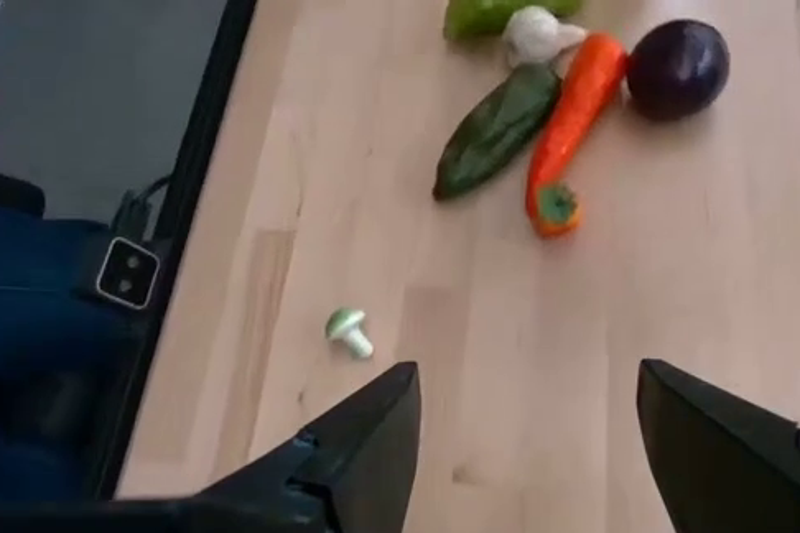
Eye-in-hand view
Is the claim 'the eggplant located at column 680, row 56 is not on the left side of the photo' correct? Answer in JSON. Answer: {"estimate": "yes"}
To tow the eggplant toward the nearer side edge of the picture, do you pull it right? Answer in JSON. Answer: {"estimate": "yes"}
